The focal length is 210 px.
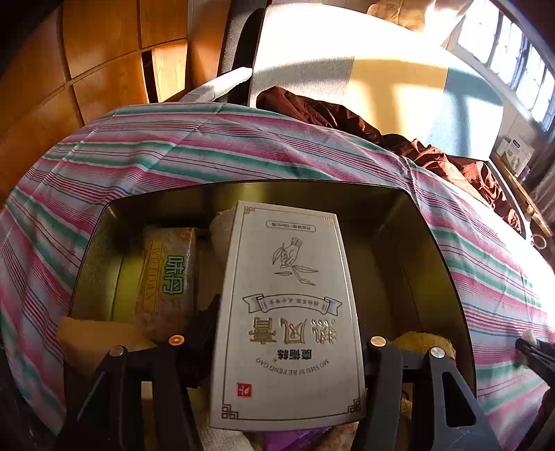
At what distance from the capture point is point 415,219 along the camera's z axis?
161mm

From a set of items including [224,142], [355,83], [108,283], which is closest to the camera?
[108,283]

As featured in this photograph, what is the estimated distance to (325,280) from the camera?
0.290 ft

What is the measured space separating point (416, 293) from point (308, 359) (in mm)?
152

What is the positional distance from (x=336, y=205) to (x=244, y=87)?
2.783 feet

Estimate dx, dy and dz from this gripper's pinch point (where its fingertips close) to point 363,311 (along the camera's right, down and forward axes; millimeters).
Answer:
(73, 22, 30)

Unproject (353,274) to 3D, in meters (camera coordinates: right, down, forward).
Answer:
(0.068, 0.028, 0.179)

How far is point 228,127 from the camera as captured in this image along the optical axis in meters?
0.299

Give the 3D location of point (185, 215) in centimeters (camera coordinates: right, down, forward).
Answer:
(-7.9, -2.4, 17.3)

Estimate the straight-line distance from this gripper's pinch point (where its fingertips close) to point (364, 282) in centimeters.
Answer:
9.0

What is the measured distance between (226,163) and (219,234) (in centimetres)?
13.1

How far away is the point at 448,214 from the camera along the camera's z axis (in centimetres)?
24.3

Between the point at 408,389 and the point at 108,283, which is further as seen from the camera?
the point at 108,283

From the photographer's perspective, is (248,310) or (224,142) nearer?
(248,310)

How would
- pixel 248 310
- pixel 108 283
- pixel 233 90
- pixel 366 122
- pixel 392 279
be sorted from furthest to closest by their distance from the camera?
pixel 233 90 → pixel 366 122 → pixel 392 279 → pixel 108 283 → pixel 248 310

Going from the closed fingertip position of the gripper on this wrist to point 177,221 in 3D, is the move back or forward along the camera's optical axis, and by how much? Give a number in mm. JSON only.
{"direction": "forward", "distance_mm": 46}

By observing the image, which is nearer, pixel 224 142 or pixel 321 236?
pixel 321 236

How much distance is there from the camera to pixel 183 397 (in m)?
0.049

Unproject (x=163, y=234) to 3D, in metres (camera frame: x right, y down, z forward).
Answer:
(-0.095, -0.007, 0.162)

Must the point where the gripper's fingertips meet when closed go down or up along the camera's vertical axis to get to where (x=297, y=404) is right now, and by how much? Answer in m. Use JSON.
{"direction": "down", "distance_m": 0.019}

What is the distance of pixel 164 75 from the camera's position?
68.1 centimetres

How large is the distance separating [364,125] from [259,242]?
41.1cm

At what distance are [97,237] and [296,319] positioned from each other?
164 millimetres

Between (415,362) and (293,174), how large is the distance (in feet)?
0.733

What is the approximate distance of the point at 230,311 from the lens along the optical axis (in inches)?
2.99

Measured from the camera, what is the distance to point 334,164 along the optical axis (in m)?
0.262

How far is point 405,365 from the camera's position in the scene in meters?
0.063
